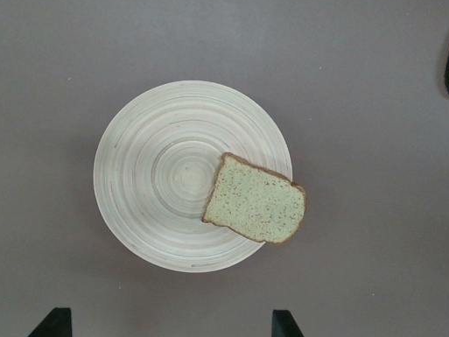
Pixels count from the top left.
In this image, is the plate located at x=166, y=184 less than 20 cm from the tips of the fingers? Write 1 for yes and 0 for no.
0
